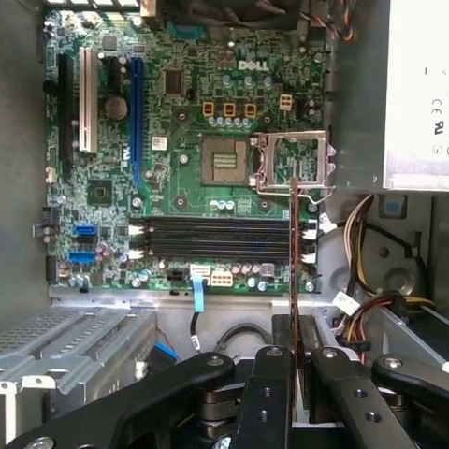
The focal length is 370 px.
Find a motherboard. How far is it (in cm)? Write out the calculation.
Pixel: (182, 128)
Opposite edges: (47, 148), (331, 163)
Size in the image = sqrt((331 - 47)**2 + (163 - 148)**2) = 284 px
True size ~ 24.8 cm
Distance from the camera = focal length * true size / size in the image = 370 * 24.8 / 284 = 32.3 cm
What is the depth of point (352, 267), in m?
0.34
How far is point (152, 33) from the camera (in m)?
0.32
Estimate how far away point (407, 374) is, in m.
0.10
